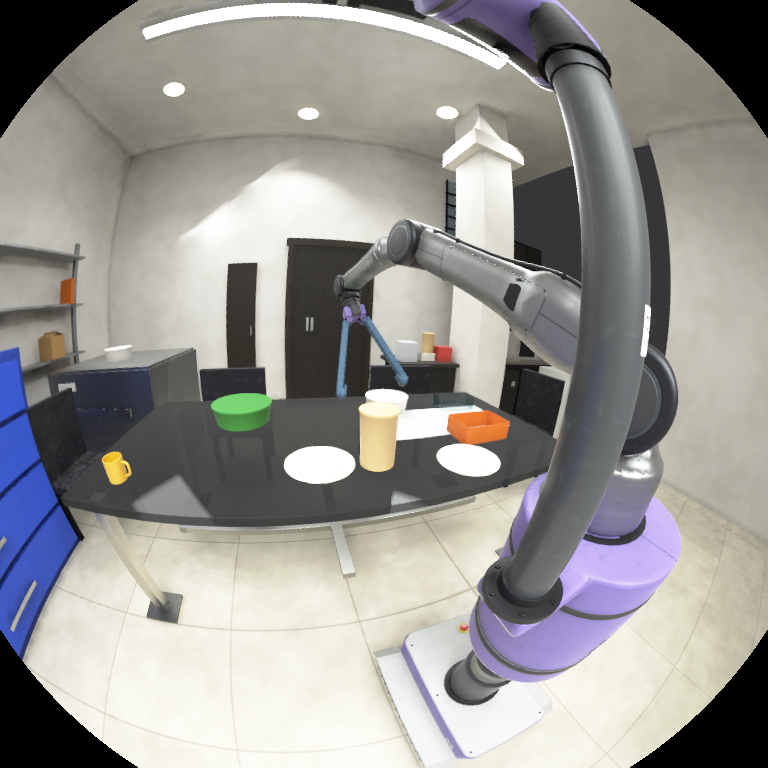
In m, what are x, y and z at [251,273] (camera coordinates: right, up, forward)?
(-1.696, 1.414, 3.041)

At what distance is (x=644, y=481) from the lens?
0.673 feet

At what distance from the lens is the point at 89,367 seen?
4.109 ft

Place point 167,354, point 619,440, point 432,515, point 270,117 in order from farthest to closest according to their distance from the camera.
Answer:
point 270,117 > point 167,354 > point 432,515 > point 619,440

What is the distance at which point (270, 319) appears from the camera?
10.868 ft

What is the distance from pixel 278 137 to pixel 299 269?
2165mm

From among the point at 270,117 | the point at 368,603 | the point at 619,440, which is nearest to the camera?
the point at 619,440

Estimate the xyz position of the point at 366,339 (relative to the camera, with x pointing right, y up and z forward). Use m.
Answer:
(-0.239, 0.607, 3.712)

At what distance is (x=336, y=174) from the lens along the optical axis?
3.02m

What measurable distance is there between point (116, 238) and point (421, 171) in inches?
185.98

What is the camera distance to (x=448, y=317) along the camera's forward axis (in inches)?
160.74

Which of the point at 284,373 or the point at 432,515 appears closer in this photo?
the point at 432,515

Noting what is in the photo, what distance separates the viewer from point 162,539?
1.11m

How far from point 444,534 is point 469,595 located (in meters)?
0.49

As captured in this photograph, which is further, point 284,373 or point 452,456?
point 284,373

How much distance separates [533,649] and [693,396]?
307.9cm

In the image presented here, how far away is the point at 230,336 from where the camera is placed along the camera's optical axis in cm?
315.9

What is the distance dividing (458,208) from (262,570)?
3.67 m

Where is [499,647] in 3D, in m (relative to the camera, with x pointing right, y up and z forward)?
(0.191, -0.437, 0.275)

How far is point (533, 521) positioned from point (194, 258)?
4073 millimetres

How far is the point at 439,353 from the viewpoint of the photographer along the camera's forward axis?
291.8 cm

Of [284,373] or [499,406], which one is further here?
[284,373]

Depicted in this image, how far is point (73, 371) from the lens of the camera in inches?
44.07
